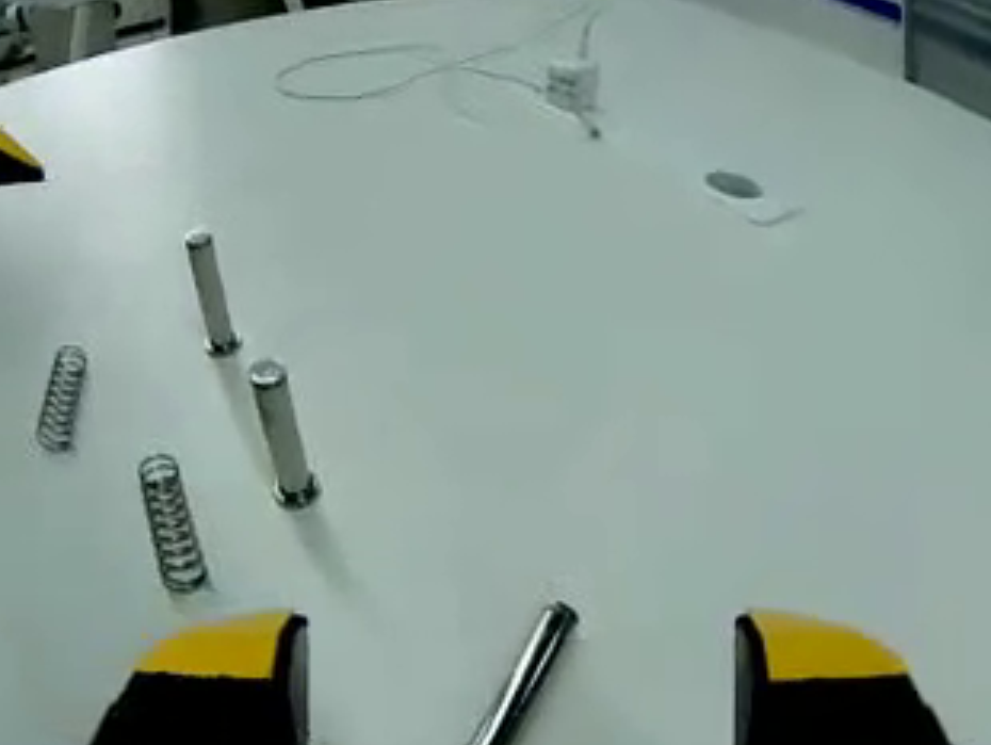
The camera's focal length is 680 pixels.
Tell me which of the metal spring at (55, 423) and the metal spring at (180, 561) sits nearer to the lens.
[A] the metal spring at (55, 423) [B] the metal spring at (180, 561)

B

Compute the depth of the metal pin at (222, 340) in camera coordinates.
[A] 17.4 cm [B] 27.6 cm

B

